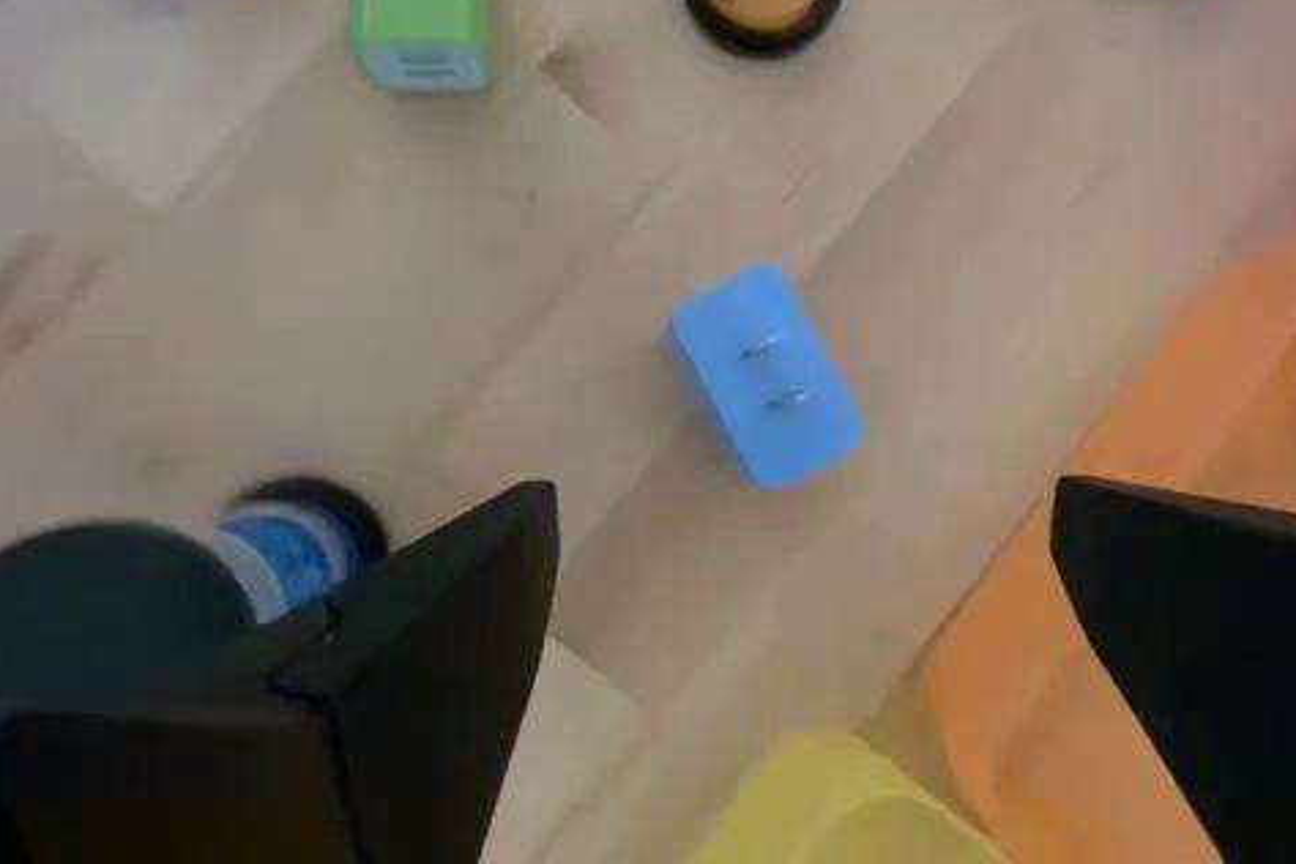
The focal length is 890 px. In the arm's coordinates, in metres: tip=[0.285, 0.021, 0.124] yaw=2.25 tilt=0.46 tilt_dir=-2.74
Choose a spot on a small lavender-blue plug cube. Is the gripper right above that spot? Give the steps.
Small lavender-blue plug cube: at (766, 392)
Where the gripper would land: (703, 480)
Error right in the picture ~ 0.008 m
Error up in the picture ~ 0.022 m
Picture right, in the arm's axes = (cos(yaw), sin(yaw)) = (cos(2.25), sin(2.25)) = (-0.628, 0.778)
Picture up, in the arm's axes = (-sin(yaw), cos(yaw)) = (-0.778, -0.628)
Move = error right * picture right + error up * picture up = 0.008 * (-0.628, 0.778) + 0.022 * (-0.778, -0.628) = (-0.022, -0.008) m
Target = tip + move = (0.285, 0.021) + (-0.022, -0.008) = (0.263, 0.013) m
Distance to move = sqrt((-0.022)**2 + (-0.008)**2) = 0.023 m
Lined up (within 0.02 m)? 0.023 >= 0.02, so no
